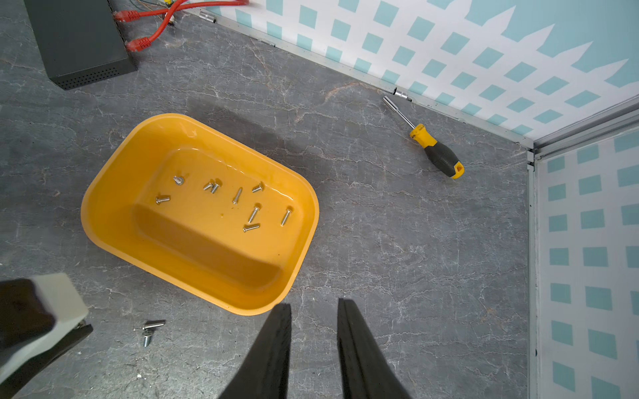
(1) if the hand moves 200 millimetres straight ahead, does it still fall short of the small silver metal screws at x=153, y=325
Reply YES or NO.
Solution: NO
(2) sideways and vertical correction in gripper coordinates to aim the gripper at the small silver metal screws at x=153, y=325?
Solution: 0.202 metres to the left; 0.173 metres down
